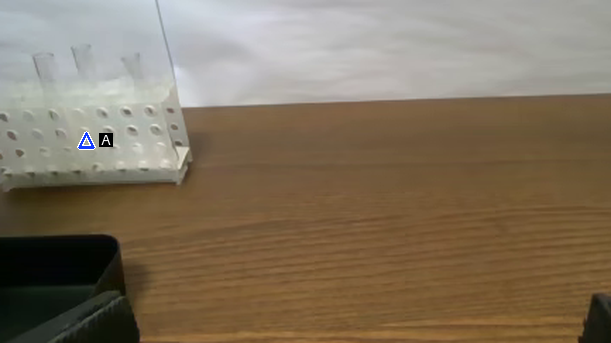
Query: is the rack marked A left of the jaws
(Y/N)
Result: Y
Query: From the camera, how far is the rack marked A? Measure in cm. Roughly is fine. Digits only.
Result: 44
